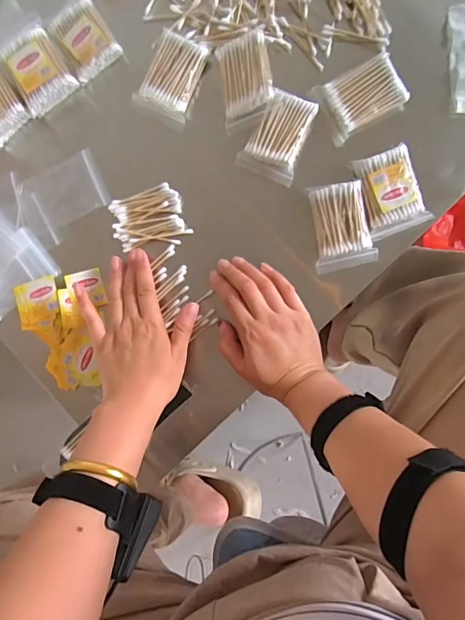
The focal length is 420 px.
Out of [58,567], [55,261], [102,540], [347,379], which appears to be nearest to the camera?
[58,567]

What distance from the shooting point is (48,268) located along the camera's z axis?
1.573ft

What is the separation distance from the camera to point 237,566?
1.382ft

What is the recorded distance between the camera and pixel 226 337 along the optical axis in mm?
446

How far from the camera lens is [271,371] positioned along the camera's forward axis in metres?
0.428

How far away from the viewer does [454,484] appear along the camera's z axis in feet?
0.850

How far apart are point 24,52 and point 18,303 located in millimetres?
268

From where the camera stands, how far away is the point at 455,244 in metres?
0.855

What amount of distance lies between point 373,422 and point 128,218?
326mm

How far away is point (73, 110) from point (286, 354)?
37.5cm

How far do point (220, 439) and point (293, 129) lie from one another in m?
0.675

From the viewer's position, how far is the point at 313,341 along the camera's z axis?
1.458ft

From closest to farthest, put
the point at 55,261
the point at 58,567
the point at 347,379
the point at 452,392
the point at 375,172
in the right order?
the point at 58,567
the point at 452,392
the point at 375,172
the point at 55,261
the point at 347,379

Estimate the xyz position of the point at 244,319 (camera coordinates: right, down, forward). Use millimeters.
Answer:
(13, 10, 429)

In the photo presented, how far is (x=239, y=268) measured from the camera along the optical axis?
0.450m

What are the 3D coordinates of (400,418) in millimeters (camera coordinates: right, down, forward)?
(170, 109, 422)

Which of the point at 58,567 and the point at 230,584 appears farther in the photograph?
the point at 230,584

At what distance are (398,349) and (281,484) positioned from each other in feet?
1.703

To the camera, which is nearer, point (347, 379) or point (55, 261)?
point (55, 261)

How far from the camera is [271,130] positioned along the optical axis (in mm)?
444

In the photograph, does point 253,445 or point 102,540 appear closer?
point 102,540

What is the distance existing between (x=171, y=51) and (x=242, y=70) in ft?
0.275

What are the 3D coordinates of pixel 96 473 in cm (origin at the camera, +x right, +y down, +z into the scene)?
(-11.2, 13.4, 34.3)
